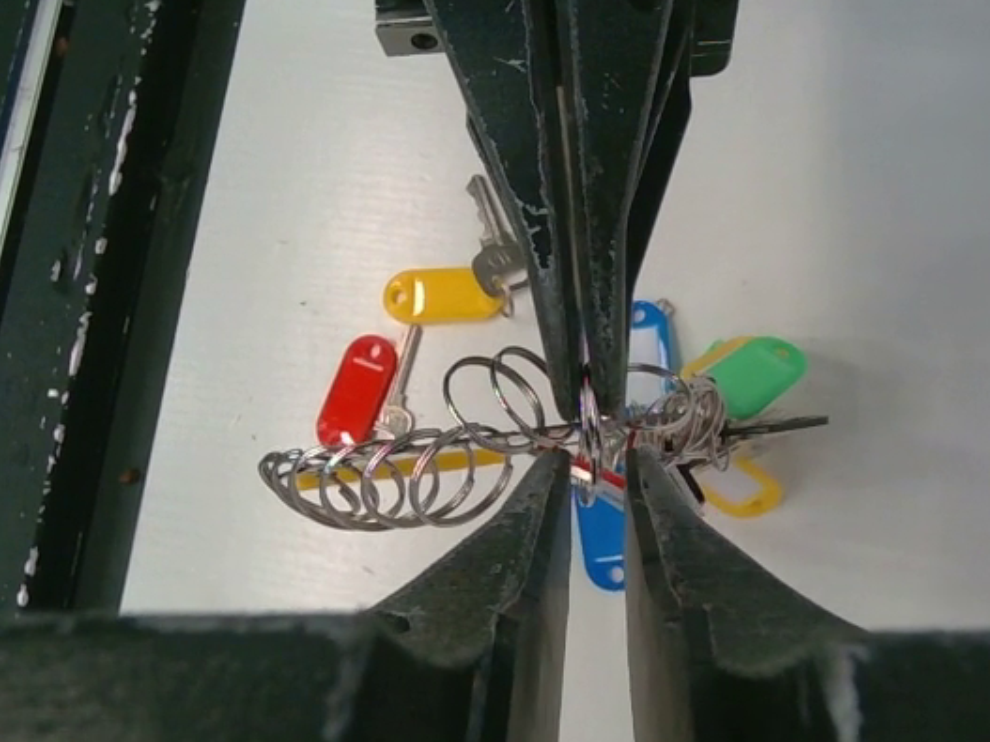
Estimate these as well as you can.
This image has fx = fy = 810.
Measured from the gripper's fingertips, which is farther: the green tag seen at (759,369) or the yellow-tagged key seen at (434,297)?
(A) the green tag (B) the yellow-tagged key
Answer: B
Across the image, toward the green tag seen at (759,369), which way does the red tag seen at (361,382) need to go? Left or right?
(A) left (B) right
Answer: B
